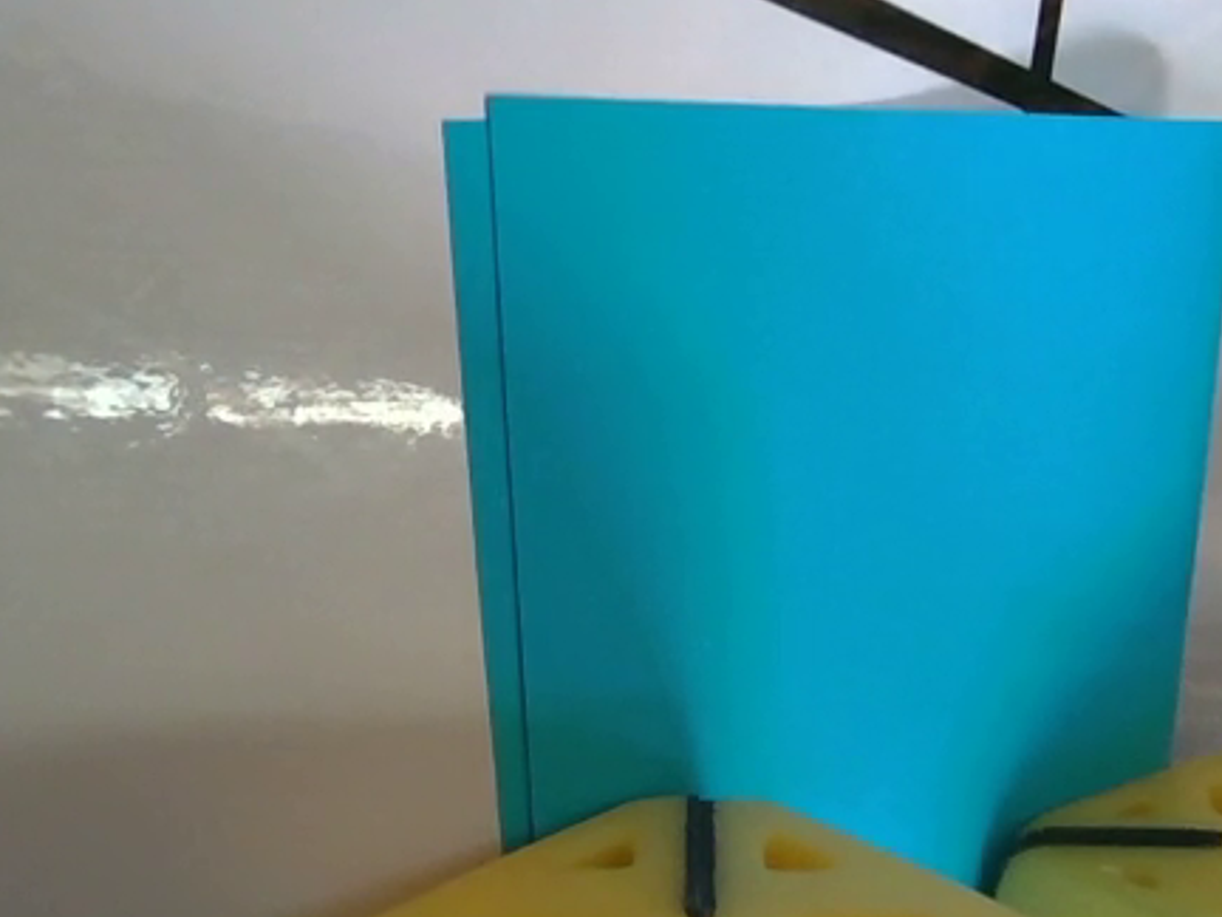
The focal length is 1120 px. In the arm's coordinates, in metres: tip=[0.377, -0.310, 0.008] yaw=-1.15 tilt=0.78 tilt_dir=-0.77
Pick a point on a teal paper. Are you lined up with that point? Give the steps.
Teal paper: pixel (841, 440)
Where the gripper would land, going straight down: (679, 841)
Error right in the image ~ 0.017 m
Error up in the image ~ 0.034 m
Image right, in the arm's axes = (cos(yaw), sin(yaw)) = (cos(-1.15), sin(-1.15)) = (0.408, -0.913)
Image up, in the arm's axes = (-sin(yaw), cos(yaw)) = (0.913, 0.408)
Move = error right * image right + error up * image up = 0.017 * (0.408, -0.913) + 0.034 * (0.913, 0.408) = (0.038, -0.002) m
New position = tip + move = (0.377, -0.310) + (0.038, -0.002) = (0.415, -0.312) m
Length of the move = sqrt(0.038**2 + (-0.002)**2) = 0.038 m
Lined up (within 0.02 m)? 0.038 >= 0.02, so no
